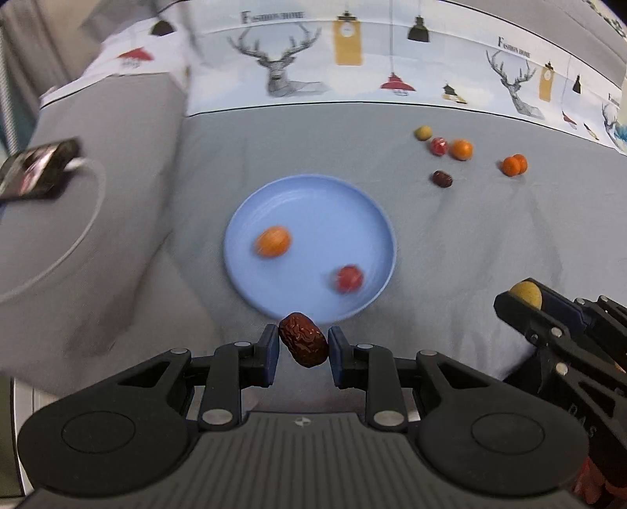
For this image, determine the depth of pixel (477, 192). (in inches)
15.8 in.
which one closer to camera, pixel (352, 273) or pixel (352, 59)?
Pixel (352, 273).
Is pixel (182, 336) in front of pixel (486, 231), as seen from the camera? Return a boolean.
True
